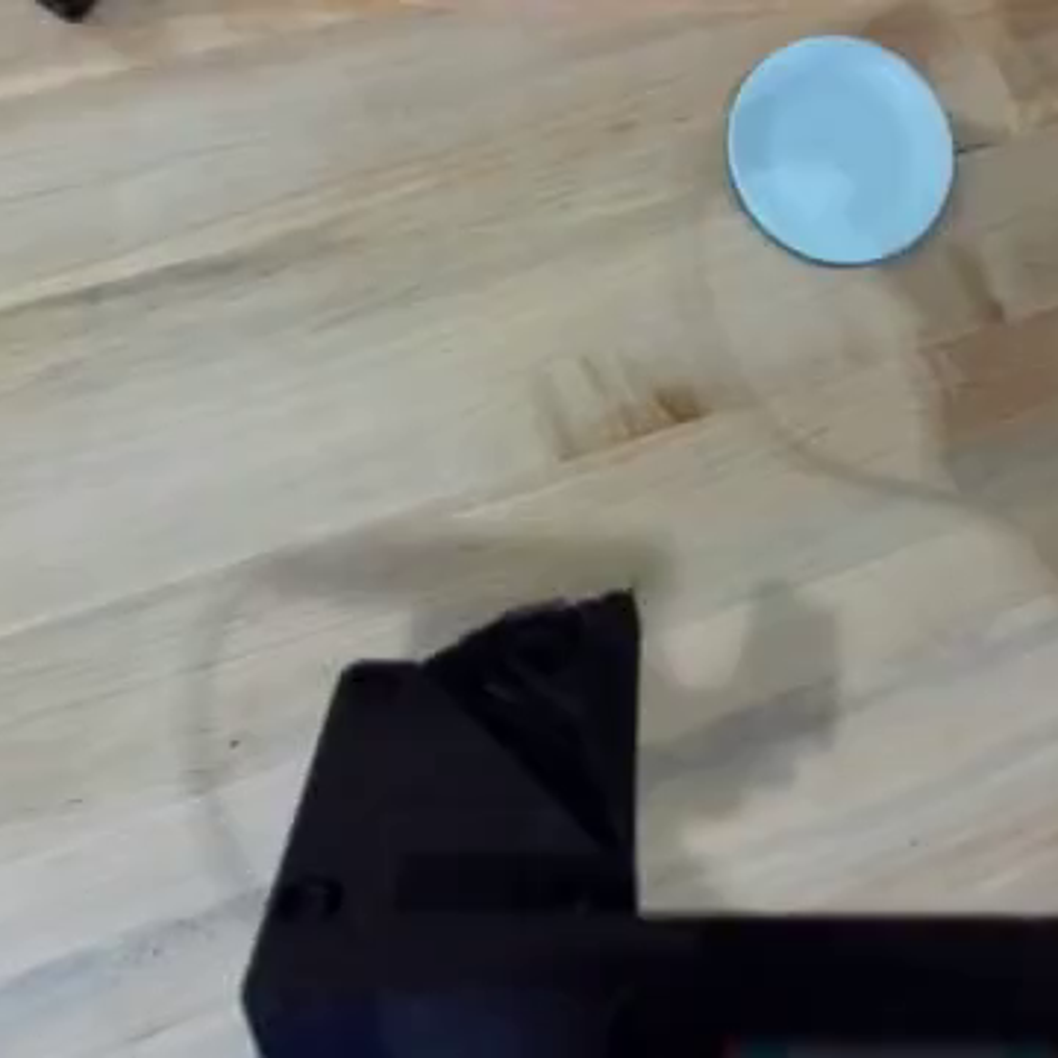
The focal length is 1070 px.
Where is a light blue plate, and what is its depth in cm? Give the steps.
Pixel: (839, 133)
Endpoints: (727, 149), (953, 149)
Size in the image = 953 - 727 = 226 px
Actual size ≈ 11.5 cm
Depth = focal length × actual size / size in the image = 1070 × 11.5 / 226 = 54.4 cm
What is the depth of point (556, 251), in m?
0.510
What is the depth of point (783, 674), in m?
0.511
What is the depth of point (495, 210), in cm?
50.7
